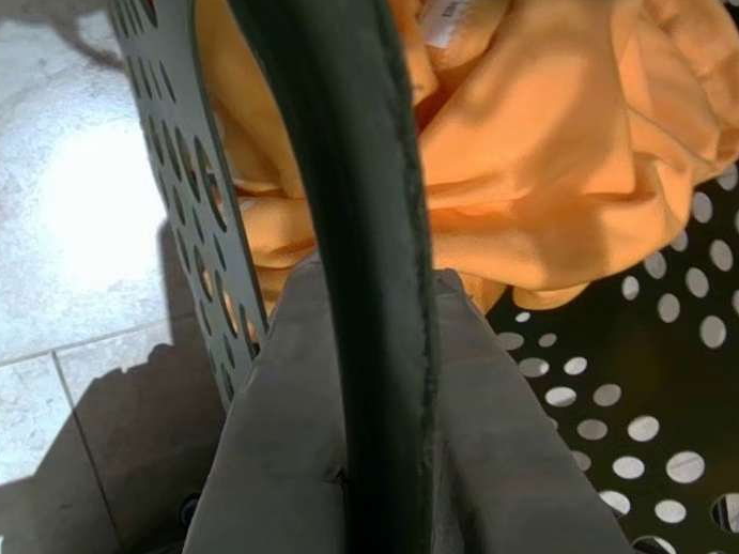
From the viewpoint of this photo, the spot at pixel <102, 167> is 529 millimeters away.
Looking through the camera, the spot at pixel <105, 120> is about 526 millimeters away.
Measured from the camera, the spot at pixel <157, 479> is 604 millimeters away.
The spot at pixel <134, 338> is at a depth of 570 millimeters.
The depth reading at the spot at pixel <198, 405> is 605 millimeters.
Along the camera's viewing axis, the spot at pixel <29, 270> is 529 millimeters out.
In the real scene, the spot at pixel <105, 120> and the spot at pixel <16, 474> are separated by 306 millimeters, point to point.
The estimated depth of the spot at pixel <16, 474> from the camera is 558 millimeters.
